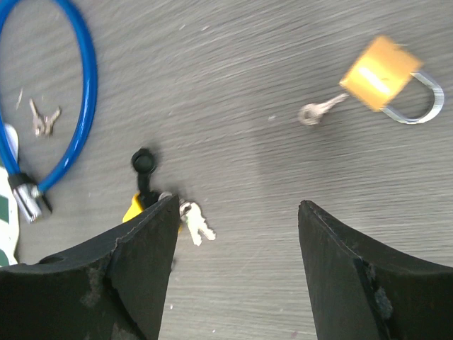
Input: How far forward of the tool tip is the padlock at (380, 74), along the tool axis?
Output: approx. 8.4 centimetres
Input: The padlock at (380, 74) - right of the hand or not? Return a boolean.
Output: true
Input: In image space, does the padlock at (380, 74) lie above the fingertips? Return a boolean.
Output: true
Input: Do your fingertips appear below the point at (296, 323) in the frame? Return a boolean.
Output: false
